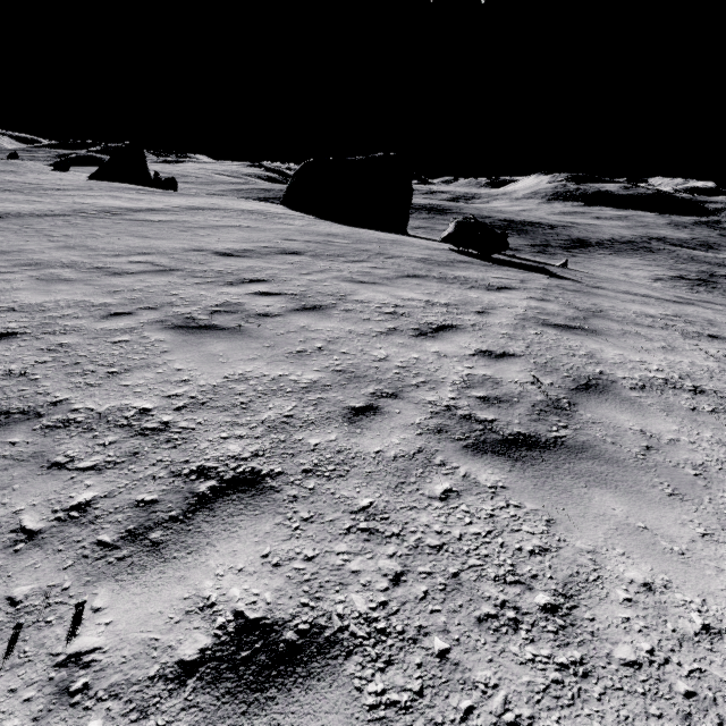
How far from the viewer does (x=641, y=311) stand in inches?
329

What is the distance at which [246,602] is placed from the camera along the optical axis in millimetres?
1775

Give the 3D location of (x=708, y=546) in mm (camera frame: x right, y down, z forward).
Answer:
(2169, 1150, 2279)

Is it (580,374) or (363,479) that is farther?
(580,374)

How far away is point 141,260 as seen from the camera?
8719 millimetres

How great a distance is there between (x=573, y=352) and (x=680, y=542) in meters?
3.24

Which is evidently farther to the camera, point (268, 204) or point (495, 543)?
point (268, 204)

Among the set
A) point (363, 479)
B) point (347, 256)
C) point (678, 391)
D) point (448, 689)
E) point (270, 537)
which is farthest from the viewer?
point (347, 256)

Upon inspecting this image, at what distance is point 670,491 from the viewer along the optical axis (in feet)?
8.95

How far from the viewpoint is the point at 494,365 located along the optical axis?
4488mm

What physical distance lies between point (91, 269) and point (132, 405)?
247 inches

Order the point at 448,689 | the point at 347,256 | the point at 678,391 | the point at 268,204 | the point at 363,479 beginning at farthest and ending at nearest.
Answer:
1. the point at 268,204
2. the point at 347,256
3. the point at 678,391
4. the point at 363,479
5. the point at 448,689

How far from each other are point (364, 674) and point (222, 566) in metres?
0.88

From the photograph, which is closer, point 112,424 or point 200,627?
point 200,627

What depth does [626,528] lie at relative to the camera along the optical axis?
2365 millimetres

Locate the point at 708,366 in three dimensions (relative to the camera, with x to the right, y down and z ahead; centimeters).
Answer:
(491, 6, 516)

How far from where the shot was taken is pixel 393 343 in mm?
4914

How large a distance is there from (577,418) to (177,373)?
4.05 m

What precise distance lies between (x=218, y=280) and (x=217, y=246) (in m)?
4.53

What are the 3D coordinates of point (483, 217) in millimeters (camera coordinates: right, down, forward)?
(26583, -32075, 79875)

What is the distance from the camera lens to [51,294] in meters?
5.94

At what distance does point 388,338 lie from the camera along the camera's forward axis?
16.6 ft

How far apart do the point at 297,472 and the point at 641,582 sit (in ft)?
7.02
